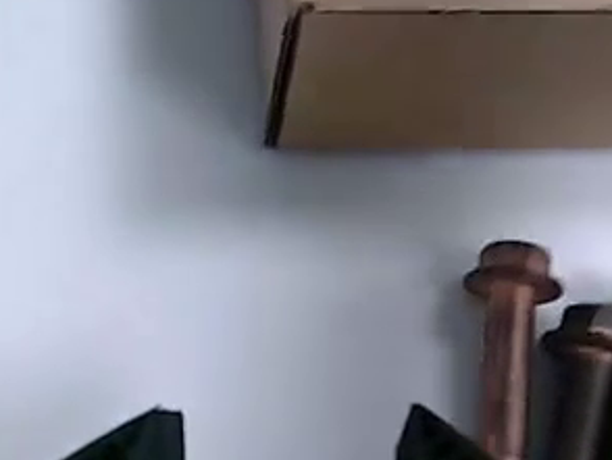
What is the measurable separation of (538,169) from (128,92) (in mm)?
101

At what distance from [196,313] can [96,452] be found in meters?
0.091

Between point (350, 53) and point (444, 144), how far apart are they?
4.5cm

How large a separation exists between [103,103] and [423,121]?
0.077 meters

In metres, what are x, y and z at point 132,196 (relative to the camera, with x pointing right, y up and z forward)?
(-0.040, 0.008, 0.217)

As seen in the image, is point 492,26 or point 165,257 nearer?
point 492,26

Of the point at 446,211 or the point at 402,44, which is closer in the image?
the point at 402,44

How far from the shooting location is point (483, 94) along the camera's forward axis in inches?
8.34

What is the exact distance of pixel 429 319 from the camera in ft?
0.698

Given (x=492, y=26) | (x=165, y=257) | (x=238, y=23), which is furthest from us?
(x=238, y=23)

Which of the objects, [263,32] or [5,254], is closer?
[5,254]

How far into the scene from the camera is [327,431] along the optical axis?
0.649 ft

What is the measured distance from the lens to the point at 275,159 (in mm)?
226

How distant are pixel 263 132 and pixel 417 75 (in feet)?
0.144

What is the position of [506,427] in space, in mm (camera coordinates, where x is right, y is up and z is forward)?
(41, -40, 193)

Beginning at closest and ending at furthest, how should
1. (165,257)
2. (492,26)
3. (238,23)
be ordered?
(492,26) → (165,257) → (238,23)

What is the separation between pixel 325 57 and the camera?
19.4 centimetres

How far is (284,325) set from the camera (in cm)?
20.7

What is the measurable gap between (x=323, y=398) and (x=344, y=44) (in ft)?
0.242

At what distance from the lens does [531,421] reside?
0.669ft

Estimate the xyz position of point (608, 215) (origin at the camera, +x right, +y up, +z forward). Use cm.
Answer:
(7.2, 0.3, 23.1)

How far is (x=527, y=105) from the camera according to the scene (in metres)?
0.217

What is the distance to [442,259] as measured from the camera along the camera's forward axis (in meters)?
0.220
